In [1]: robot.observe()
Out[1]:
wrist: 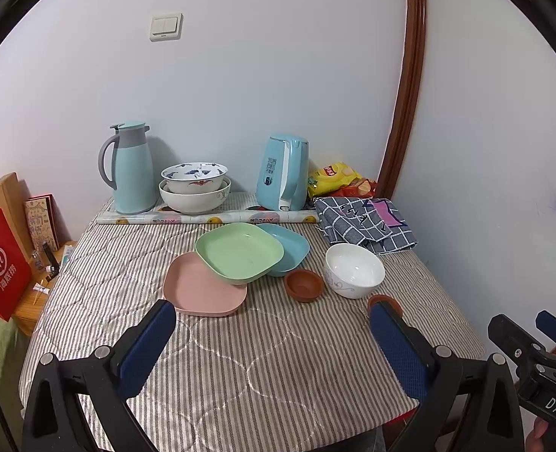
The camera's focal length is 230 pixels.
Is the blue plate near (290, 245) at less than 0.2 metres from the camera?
no
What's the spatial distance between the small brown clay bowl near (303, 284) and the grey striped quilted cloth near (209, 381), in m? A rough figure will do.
0.24 metres
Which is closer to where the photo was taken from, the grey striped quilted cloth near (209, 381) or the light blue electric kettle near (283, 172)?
the grey striped quilted cloth
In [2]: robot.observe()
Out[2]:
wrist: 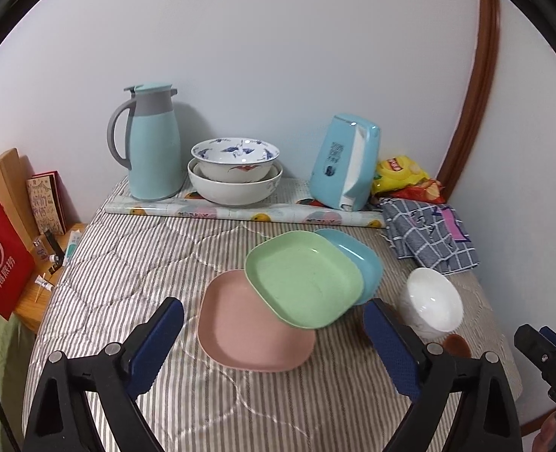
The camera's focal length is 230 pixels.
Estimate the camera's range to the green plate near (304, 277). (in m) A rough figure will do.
0.32 metres
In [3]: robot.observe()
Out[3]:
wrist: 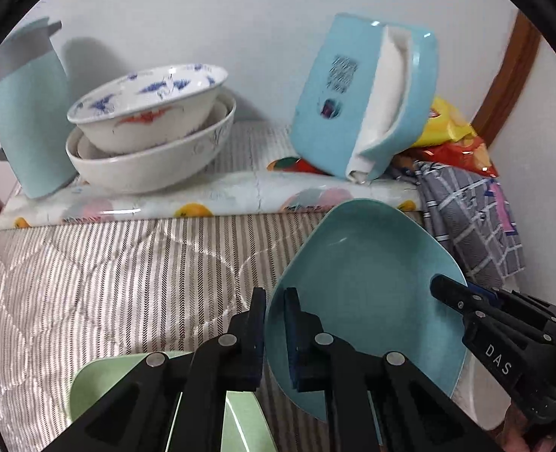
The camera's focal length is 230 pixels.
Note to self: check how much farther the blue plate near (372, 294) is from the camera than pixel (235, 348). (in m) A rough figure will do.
0.07 metres
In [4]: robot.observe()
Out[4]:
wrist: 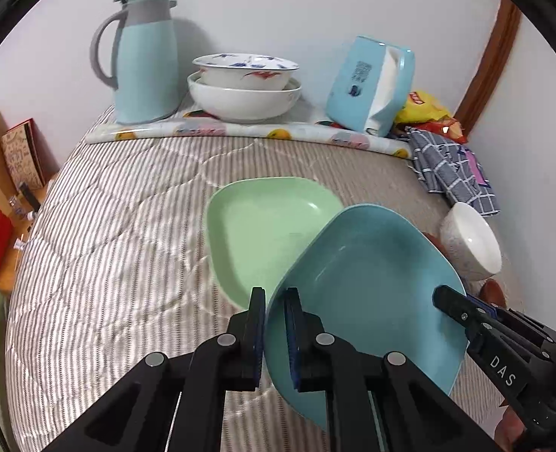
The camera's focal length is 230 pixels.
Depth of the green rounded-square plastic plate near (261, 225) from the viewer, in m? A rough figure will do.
0.24 metres
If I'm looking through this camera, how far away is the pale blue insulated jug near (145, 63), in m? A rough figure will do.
0.25 metres
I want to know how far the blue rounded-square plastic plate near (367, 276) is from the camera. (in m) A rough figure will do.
0.15 metres
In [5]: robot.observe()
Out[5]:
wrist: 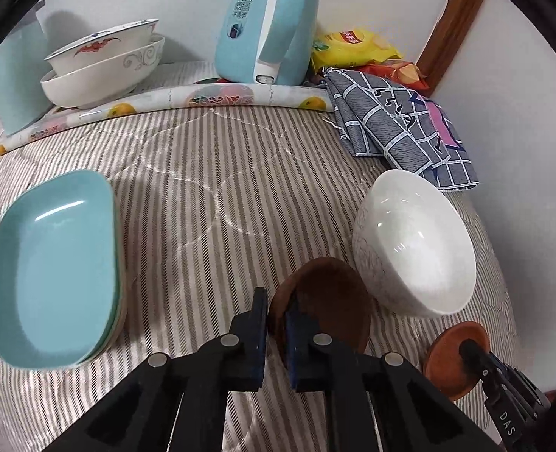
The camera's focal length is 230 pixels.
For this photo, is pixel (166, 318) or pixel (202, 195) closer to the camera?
pixel (166, 318)
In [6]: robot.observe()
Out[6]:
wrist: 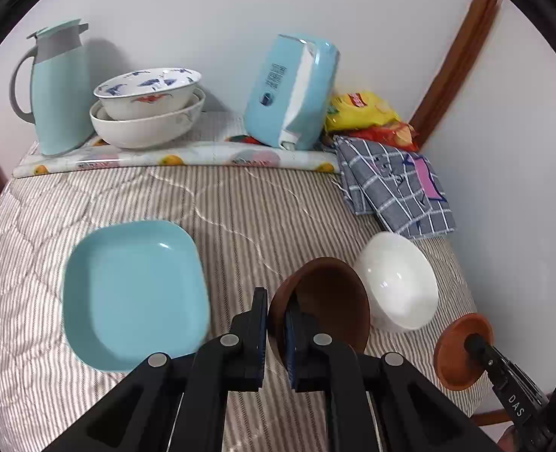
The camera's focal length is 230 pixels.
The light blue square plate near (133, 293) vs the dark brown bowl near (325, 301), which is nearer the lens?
the dark brown bowl
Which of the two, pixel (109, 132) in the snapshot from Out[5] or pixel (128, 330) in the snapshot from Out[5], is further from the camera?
pixel (109, 132) in the snapshot from Out[5]
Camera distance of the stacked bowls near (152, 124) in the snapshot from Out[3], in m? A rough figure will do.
0.15 metres
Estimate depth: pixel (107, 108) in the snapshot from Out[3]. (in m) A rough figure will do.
0.21 metres
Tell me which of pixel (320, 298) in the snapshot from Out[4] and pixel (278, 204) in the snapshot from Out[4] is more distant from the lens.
pixel (278, 204) in the snapshot from Out[4]
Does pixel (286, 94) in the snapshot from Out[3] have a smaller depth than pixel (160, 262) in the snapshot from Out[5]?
no
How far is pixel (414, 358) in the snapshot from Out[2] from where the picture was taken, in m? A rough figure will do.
0.06 metres
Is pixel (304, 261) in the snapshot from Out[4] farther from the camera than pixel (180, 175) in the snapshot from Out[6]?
no
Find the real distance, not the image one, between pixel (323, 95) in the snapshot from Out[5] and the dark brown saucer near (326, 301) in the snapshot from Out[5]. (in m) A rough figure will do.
0.27 metres
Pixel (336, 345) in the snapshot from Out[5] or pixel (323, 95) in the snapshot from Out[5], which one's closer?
pixel (336, 345) in the snapshot from Out[5]
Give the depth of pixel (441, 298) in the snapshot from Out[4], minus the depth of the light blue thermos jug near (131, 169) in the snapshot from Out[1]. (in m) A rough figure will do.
-0.35 metres
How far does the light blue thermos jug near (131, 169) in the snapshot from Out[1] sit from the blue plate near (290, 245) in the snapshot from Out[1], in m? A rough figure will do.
0.44 metres
